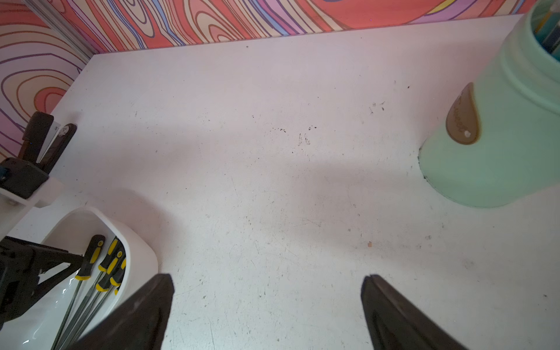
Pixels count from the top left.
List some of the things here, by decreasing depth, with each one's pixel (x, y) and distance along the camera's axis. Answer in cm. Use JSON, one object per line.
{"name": "white plastic container", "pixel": [52, 299], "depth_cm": 30.3}
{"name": "yellow black screwdriver", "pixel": [115, 245], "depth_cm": 29.8}
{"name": "yellow black screwdriver", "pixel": [104, 285], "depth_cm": 28.5}
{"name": "yellow black screwdriver", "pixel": [116, 280], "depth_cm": 28.0}

